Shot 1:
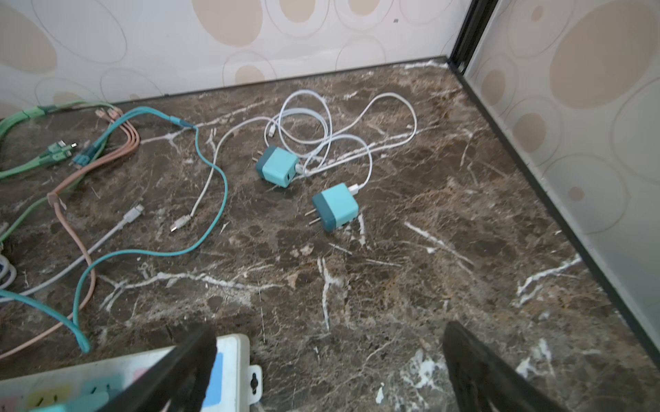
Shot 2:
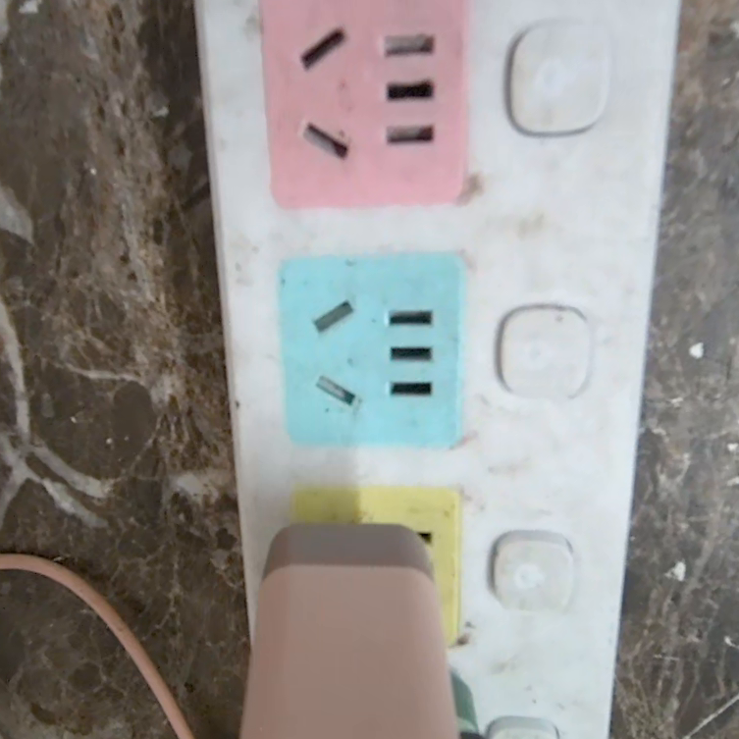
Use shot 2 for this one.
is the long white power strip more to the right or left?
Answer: right
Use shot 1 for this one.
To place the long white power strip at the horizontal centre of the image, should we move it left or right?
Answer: right
